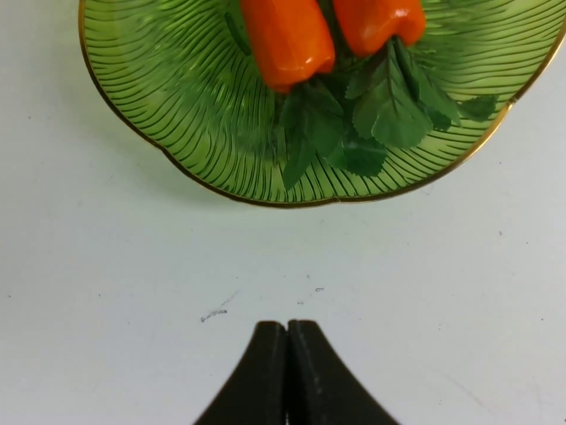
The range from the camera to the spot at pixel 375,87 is 25.4 centimetres.
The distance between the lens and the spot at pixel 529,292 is 28.3 centimetres.
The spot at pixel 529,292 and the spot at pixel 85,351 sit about 24.9 centimetres from each other.
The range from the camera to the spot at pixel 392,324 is 29.1 centimetres.
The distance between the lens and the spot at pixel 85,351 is 31.1 centimetres.
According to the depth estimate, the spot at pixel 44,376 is 31.4 centimetres from the camera.
